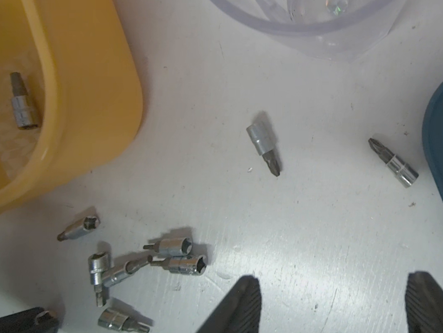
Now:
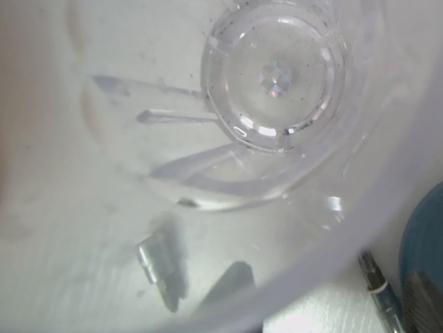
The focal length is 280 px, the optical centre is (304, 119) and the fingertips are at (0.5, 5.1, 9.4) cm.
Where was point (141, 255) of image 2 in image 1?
[251, 132]
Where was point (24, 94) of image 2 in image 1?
[162, 29]
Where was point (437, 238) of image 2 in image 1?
[441, 117]
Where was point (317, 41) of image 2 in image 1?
out of view
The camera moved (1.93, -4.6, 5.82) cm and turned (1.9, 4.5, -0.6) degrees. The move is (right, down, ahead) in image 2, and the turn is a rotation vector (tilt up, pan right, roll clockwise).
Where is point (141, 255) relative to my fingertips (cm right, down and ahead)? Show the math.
In image 1: (251, 132)
Lens distortion: small
With the camera's turn undone = (251, 132) rotated by (-1.9, -4.5, 0.6) degrees = (228, 141)
Shift in y = 141 - 255 = -114 px
Pixels from centre = 141 - 119 = 22 px
Depth = (focal length * move down - pixels from centre * move ahead) / shift = (280 * (-4.6) - 22 * 5.82) / (-114) = (-1288 - 128.04) / (-114) = -1416.04 / (-114) = 12.4 cm
Right of the camera ≈ -7.2 cm
Down from the camera ≈ 5.7 cm
Offset = (right, down, depth) - fingertips = (-7.2, 5.7, 12.4) - (0.5, 5.1, 9.4) = (-7.7, 0.6, 3.0) cm
Would the fingertips close on that exact spot? no
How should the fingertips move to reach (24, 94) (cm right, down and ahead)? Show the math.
In image 1: (162, 29)
Lens distortion: small
With the camera's turn undone = (162, 29) rotated by (-1.9, -4.5, 0.6) degrees = (136, 34)
Shift in x = 136 - 24 = 112 px
Pixels from centre = 136 - 304 = -168 px
Depth = (focal length * move right - pixels from centre * move ahead) / shift = (280 * 1.93 - (-168) * 5.82) / 112 = (540.4 - (-977.76)) / 112 = 1518.16 / 112 = 13.6 cm
Right of the camera = (x - centre x) * depth / focal length = (24 - 304) * 13.6 / 280 = -13.6 cm
Down from the camera = (y - centre y) * depth / focal length = (94 - 119) * 13.6 / 280 = -1.2 cm
Offset = (right, down, depth) - fingertips = (-13.6, -1.2, 13.6) - (0.5, 5.1, 9.4) = (-14.1, -6.3, 4.2) cm
Would the fingertips close on that exact spot? no
